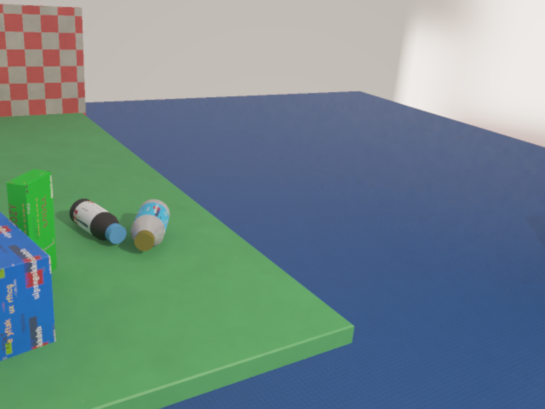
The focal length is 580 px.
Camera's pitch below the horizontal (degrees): 21
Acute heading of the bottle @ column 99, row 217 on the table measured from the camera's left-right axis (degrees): 46
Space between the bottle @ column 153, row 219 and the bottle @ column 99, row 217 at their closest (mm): 8
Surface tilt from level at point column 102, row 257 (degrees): 0
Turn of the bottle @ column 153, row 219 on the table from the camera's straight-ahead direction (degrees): 5
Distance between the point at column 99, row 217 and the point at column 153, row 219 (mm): 90
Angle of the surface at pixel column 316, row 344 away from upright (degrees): 0
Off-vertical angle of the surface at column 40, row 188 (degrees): 0
